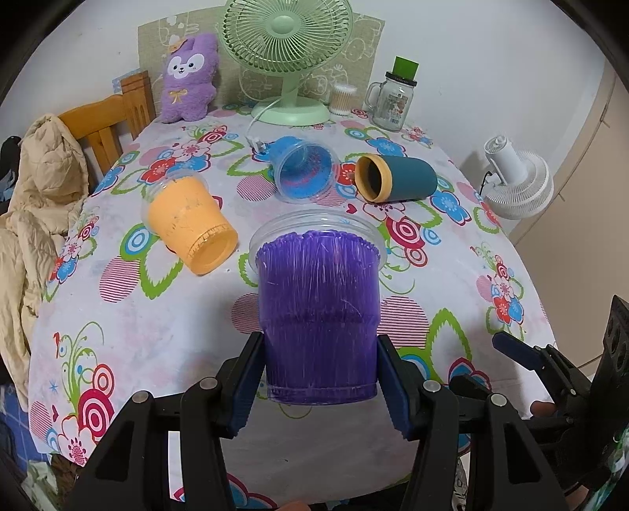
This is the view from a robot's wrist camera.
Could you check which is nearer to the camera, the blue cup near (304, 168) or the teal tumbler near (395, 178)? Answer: the teal tumbler
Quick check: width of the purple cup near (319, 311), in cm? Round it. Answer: 6 cm
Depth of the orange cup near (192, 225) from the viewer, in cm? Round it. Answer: 17 cm
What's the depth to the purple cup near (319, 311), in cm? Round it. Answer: 9 cm
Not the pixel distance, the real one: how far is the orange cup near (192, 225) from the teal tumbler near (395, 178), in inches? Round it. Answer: 9 in
